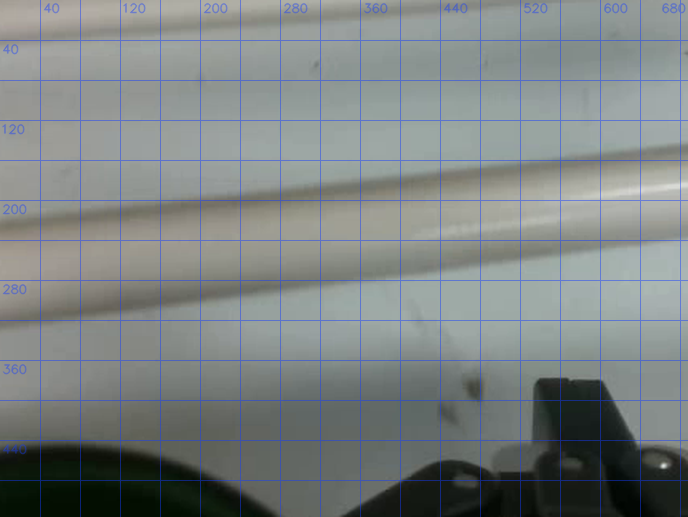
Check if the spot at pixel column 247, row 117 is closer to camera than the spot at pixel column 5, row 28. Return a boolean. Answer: false
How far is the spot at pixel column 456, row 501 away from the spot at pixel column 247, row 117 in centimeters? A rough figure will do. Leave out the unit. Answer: 23
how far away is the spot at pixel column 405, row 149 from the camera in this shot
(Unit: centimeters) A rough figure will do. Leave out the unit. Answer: 34
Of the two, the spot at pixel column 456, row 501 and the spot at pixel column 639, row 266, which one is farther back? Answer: spot at pixel column 639, row 266
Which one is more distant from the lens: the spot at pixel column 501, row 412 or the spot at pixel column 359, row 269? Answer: spot at pixel column 501, row 412
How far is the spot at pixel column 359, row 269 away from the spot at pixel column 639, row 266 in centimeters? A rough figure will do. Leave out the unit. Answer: 16
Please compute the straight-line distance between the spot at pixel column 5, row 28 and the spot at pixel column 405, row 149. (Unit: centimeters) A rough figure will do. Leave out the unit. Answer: 19
